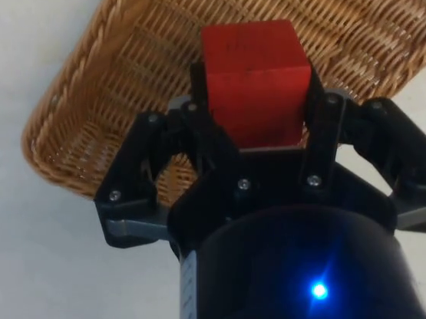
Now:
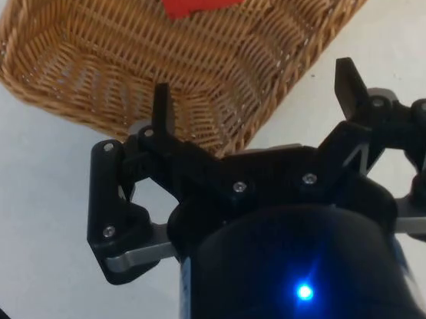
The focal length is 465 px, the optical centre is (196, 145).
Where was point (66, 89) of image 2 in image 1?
[89, 168]
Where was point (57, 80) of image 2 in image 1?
[80, 159]
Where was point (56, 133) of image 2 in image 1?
[63, 204]
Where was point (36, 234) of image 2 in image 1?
[27, 303]
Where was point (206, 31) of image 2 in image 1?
hidden
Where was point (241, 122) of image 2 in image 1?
hidden
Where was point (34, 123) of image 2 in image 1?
[43, 194]
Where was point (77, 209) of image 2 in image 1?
[73, 279]
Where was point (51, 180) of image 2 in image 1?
[52, 250]
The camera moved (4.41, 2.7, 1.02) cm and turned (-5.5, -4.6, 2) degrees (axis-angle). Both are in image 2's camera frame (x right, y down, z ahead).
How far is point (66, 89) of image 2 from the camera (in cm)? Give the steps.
Match in image 1: (89, 168)
Lens distortion: small
Without the rotation = (89, 168) rotated by (5.5, 4.6, -2) degrees = (128, 126)
Parallax in x = 128 - 66 = 62 px
Pixels from centre = 128 - 196 = -68 px
Depth = (focal length * move right - pixels from centre * move ahead) / parallax = (465 * 4.41 - (-68) * 1.02) / 62 = (2050.65 - (-69.36)) / 62 = 2120.01 / 62 = 34.2 cm
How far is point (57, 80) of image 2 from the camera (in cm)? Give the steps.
Match in image 1: (80, 159)
Lens distortion: small
Without the rotation = (80, 159) rotated by (5.5, 4.6, -2) degrees = (119, 118)
Parallax in x = 119 - 57 = 62 px
Pixels from centre = 119 - 196 = -77 px
Depth = (focal length * move right - pixels from centre * move ahead) / parallax = (465 * 4.41 - (-77) * 1.02) / 62 = (2050.65 - (-78.54)) / 62 = 2129.19 / 62 = 34.3 cm
